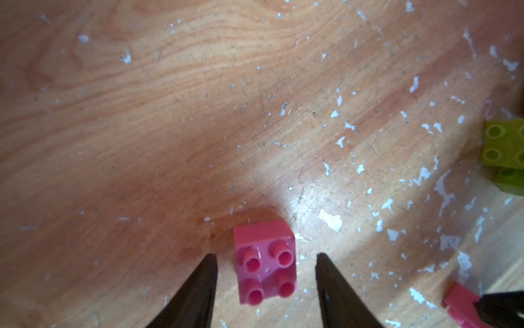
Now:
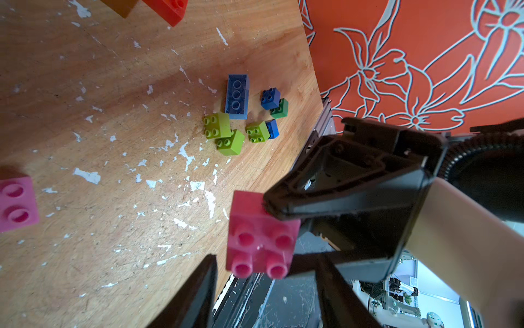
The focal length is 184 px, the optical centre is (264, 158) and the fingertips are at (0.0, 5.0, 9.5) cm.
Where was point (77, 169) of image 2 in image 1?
[322, 211]
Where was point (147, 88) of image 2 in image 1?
[411, 83]
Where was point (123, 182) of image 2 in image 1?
[363, 231]
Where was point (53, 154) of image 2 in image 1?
[303, 192]
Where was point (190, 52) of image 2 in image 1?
out of view
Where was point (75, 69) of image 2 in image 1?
[335, 70]
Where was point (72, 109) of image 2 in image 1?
[326, 130]
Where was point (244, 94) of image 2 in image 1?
out of view
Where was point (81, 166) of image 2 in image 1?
[325, 207]
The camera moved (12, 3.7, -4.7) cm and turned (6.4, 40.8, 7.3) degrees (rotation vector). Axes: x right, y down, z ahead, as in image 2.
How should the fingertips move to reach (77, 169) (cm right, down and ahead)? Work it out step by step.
In image 1: (322, 211)
Lens distortion: small
With the camera's turn undone = (322, 211) rotated by (-6.4, -40.8, -7.3) degrees = (193, 237)
Shift in x = 193 - 77 = 116 px
Pixels from centre = 193 - 264 = -71 px
Depth = (focal length * move right - pixels from centre * move ahead) / shift = (184 * 12 - (-71) * (-4.7)) / 116 = (2208 - 333.7) / 116 = 1874.3 / 116 = 16.2 cm
Right of the camera ≈ -16.6 cm
Down from the camera ≈ 0.9 cm
Offset = (right, down, depth) - fingertips = (-16.6, 0.9, 16.2) - (0.0, 5.0, 9.5) = (-16.6, -4.1, 6.7) cm
Between the fingers? no
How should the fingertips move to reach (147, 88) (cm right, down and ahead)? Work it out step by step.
In image 1: (411, 83)
Lens distortion: small
With the camera's turn undone = (411, 83) rotated by (-6.4, -40.8, -7.3) degrees = (249, 113)
Shift in x = 249 - 147 = 102 px
Pixels from centre = 249 - 264 = -15 px
Depth = (focal length * move right - pixels from centre * move ahead) / shift = (184 * 12 - (-15) * (-4.7)) / 102 = (2208 - 70.5) / 102 = 2137.5 / 102 = 21.0 cm
Right of the camera ≈ -13.5 cm
Down from the camera ≈ -7.5 cm
Offset = (right, down, depth) - fingertips = (-13.5, -7.5, 21.0) - (0.0, 5.0, 9.5) = (-13.5, -12.5, 11.5) cm
Between the fingers? no
